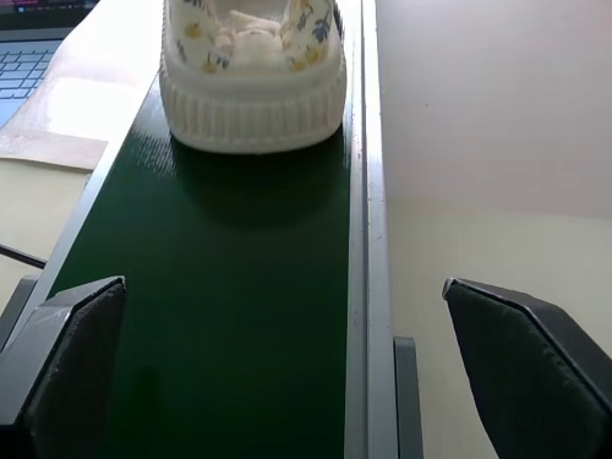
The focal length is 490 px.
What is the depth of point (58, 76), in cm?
32.6
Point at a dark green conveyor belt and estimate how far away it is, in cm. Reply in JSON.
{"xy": [229, 245], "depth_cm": 13.5}
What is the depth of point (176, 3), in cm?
13.8
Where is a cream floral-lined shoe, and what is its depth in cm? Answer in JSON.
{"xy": [251, 85], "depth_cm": 14.1}
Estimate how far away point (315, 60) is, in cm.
14.2
